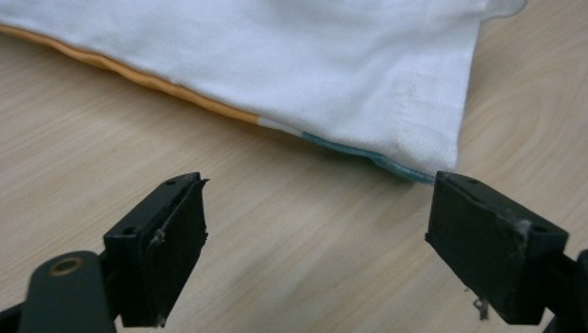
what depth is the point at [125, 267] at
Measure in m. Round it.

The camera sees the point at [125, 267] at a depth of 0.06 metres.

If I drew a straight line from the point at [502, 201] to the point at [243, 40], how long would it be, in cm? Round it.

The real-world distance between the point at [502, 201] and the point at [243, 40] is approximately 13 centimetres.

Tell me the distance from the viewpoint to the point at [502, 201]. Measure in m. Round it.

Along the camera's viewing axis, the point at [502, 201] is 0.07 metres out.

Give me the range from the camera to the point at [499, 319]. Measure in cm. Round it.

Relative to the camera, the point at [499, 319] sits at a depth of 11 centimetres.

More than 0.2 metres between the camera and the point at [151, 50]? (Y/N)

N

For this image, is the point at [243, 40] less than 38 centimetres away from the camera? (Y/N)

Y

